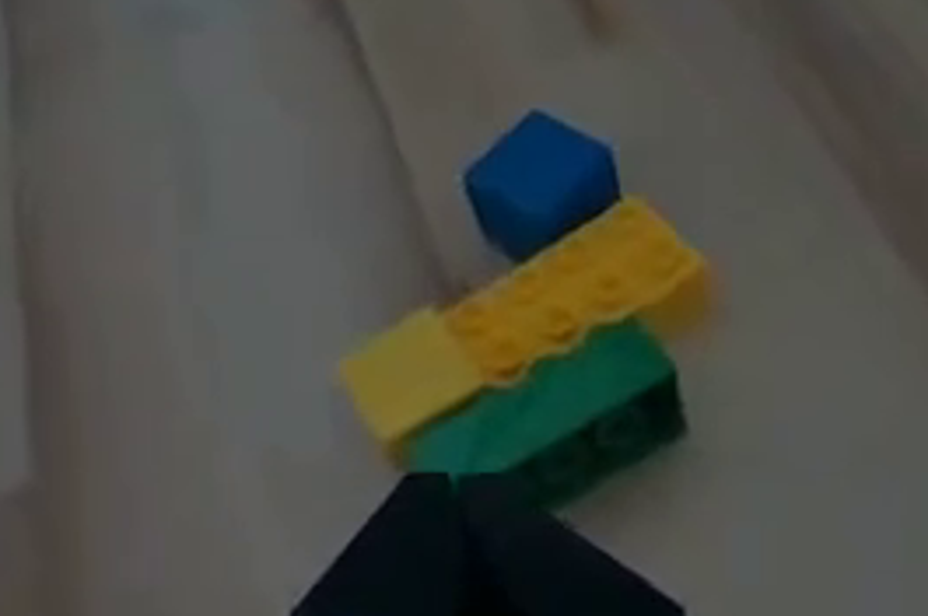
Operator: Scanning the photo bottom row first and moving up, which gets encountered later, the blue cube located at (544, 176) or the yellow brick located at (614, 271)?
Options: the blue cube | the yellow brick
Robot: the blue cube
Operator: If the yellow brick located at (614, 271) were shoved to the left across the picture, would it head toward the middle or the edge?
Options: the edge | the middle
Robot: the middle
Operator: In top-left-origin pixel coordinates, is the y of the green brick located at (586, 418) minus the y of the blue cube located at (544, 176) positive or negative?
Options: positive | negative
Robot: positive
